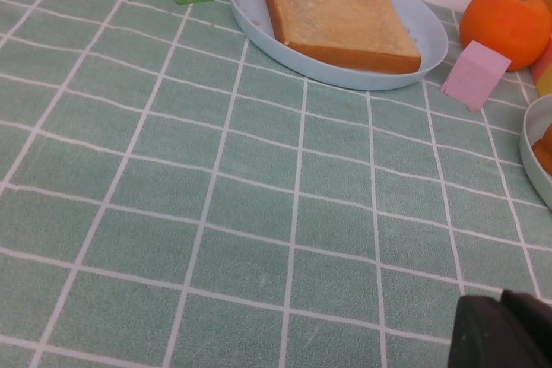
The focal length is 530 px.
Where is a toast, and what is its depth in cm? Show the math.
Location: (335, 21)
Edge pixels: (269, 15), (407, 31)
Size in pixels = √((407 − 269)² + (31 − 15)²) = 139 px
Actual size ≈ 10.9 cm
Depth = focal length × actual size ÷ size in pixels = 530 × 10.9 ÷ 139 = 41.6 cm
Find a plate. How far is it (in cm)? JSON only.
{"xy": [422, 24], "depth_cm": 47.5}
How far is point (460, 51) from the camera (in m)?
0.490
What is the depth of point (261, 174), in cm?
31.3
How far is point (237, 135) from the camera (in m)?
0.332
